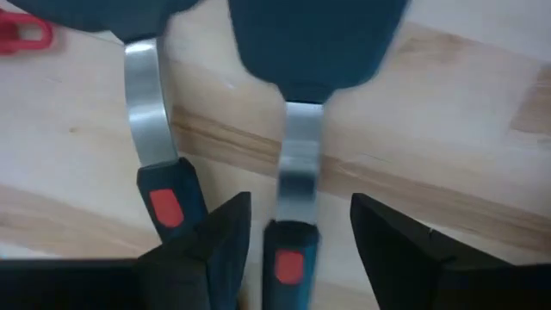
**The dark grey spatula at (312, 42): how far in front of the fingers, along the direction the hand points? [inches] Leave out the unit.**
1.4

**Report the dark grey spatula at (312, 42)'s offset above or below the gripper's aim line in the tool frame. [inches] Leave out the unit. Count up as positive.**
2.3

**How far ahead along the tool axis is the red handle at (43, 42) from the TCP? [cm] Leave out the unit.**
4.7

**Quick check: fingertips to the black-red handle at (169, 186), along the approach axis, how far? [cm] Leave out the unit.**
1.4

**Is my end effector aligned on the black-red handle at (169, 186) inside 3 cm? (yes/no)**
no

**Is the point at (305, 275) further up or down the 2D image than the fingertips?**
down

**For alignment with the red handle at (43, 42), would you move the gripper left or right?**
left

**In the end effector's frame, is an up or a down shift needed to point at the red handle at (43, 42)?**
up

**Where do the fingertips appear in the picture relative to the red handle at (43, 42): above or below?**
below

